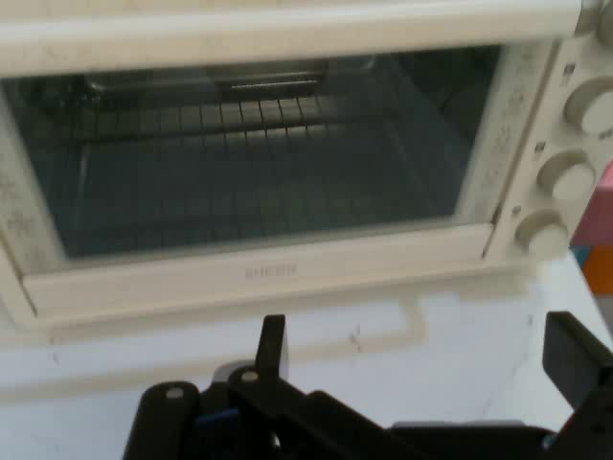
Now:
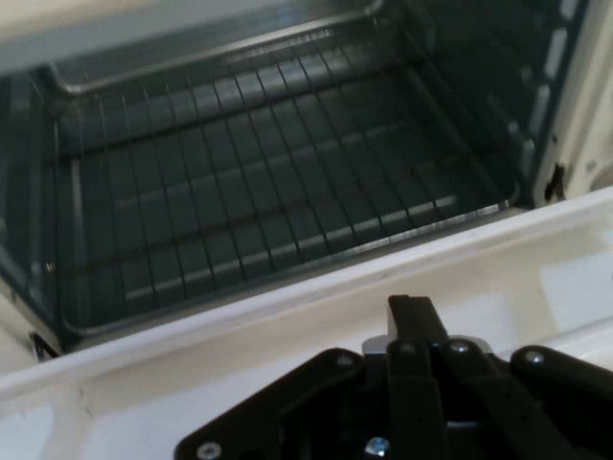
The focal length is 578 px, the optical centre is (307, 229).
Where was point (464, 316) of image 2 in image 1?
[396, 322]
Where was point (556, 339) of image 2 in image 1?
[468, 351]
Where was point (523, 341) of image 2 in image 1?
[441, 349]
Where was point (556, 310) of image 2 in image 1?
[473, 329]
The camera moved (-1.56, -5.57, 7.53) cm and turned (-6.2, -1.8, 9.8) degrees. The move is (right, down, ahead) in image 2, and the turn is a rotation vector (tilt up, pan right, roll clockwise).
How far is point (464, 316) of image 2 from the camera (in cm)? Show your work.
Same point in image 1: (396, 322)
Lens distortion: small
With the camera's turn undone = (396, 322) rotated by (6.2, 1.8, -9.8) degrees = (423, 241)
Parallax in y = 241 - 316 = -75 px
Pixels from centre = 241 - 229 = 12 px
Depth = (focal length * move down - pixels from centre * move ahead) / parallax = (578 * (-5.57) - 12 * 7.53) / (-75) = (-3219.46 - 90.36) / (-75) = -3309.82 / (-75) = 44.1 cm
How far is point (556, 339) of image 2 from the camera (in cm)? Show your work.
Same point in image 1: (468, 351)
Lens distortion: small
With the camera's turn undone = (468, 351) rotated by (6.2, 1.8, -9.8) degrees = (498, 258)
Parallax in y = 258 - 339 = -81 px
Pixels from centre = 258 - 229 = 29 px
Depth = (focal length * move down - pixels from centre * move ahead) / parallax = (578 * (-5.57) - 29 * 7.53) / (-81) = (-3219.46 - 218.37) / (-81) = -3437.83 / (-81) = 42.4 cm
